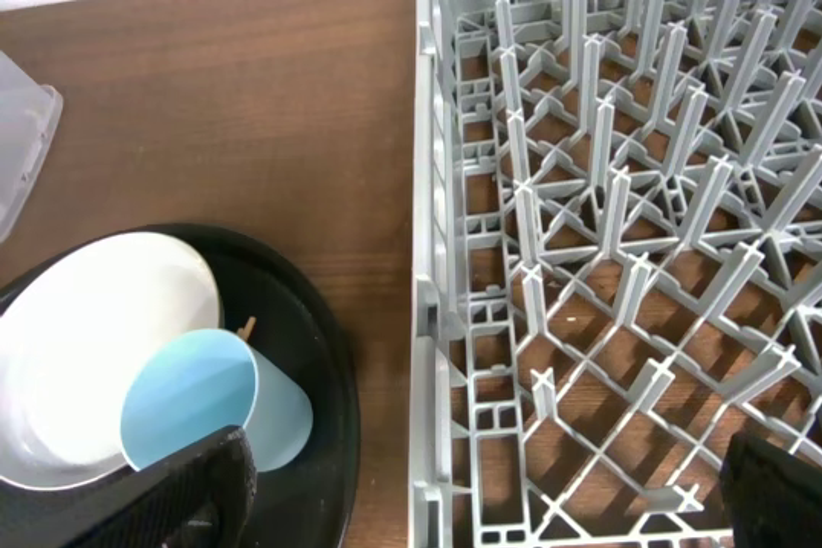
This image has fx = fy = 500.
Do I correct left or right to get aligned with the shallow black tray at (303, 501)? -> My answer: left.
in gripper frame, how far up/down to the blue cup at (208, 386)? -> Shift 11.3 centimetres down.
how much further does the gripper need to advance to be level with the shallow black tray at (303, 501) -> Roughly 14.7 centimetres.
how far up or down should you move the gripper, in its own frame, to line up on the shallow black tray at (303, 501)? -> Shift 18.4 centimetres down.
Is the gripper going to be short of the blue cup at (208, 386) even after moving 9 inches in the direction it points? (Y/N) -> N
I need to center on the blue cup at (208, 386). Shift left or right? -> Left!
